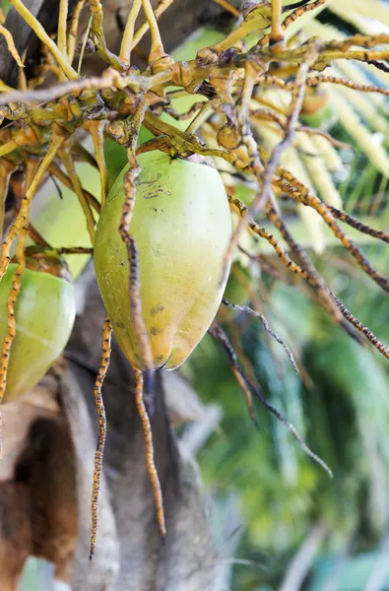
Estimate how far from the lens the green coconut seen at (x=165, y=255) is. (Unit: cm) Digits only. 106.5
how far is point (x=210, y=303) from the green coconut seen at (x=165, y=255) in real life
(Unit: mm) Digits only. 82
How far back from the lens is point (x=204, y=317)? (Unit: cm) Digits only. 111.5
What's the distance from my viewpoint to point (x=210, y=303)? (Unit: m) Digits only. 1.106
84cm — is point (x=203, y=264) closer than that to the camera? No.
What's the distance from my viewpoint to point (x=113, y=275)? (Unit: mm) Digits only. 1091
